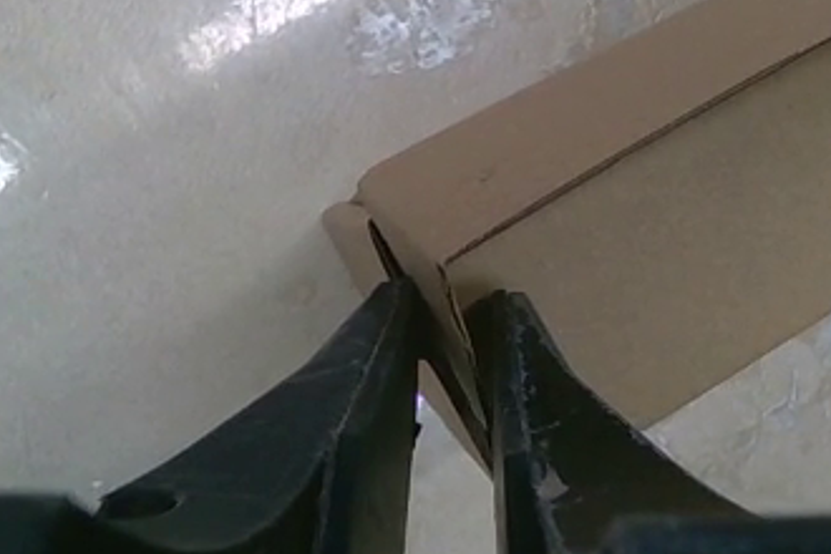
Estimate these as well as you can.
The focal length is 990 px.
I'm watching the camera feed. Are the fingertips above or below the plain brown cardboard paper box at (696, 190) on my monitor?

Below.

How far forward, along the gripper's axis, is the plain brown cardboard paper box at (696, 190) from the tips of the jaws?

0.023 m.

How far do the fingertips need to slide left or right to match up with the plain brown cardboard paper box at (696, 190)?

Right by 0.040 m.

